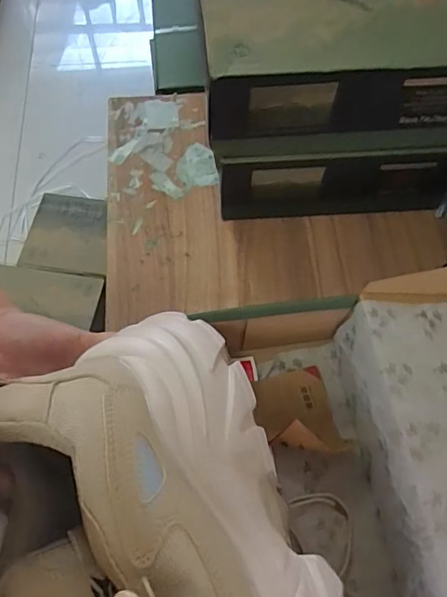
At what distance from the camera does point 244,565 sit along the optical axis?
23.2 centimetres

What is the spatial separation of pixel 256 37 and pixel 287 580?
19.69 inches

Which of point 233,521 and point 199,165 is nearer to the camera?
point 233,521

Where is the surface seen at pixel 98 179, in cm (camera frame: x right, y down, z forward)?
(-44.6, -42.5, 177.7)

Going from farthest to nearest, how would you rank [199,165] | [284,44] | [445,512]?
[199,165] → [284,44] → [445,512]

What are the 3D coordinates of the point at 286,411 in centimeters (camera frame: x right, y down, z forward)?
(7.6, 13.7, 60.9)

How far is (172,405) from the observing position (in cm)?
25.5

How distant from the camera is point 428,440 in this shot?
47.6cm

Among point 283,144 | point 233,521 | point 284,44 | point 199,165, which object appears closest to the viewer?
point 233,521

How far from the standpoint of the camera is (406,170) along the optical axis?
0.662 metres

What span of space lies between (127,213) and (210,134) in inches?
8.39

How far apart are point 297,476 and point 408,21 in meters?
0.526

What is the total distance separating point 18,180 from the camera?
1.801 m

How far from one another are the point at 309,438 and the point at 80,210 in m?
1.152

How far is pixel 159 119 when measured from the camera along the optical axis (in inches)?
31.84

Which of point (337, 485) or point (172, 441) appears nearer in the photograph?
point (172, 441)

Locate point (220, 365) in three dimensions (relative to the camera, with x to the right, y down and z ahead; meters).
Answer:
(-0.002, 0.038, 0.284)

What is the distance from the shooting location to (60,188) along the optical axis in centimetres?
172.9

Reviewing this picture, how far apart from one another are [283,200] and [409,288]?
0.224 m

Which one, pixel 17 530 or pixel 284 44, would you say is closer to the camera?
pixel 17 530

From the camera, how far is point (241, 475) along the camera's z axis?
0.252 m

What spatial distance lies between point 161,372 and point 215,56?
1.225ft

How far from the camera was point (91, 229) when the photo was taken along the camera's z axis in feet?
4.749
